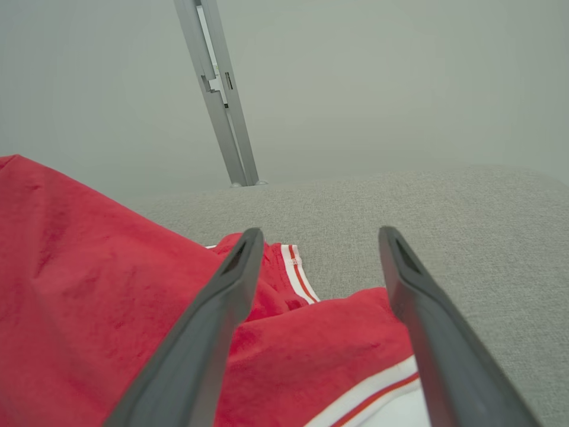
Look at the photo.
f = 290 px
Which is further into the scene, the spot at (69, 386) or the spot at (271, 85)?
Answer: spot at (271, 85)
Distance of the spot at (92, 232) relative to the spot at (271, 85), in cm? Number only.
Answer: 51
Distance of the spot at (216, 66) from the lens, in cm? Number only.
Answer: 64
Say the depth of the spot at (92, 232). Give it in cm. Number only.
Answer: 23
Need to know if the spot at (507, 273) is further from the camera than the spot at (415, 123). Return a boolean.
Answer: False
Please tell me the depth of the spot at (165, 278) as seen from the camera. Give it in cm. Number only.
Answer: 21
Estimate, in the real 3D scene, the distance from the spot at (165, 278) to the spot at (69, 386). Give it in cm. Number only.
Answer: 8
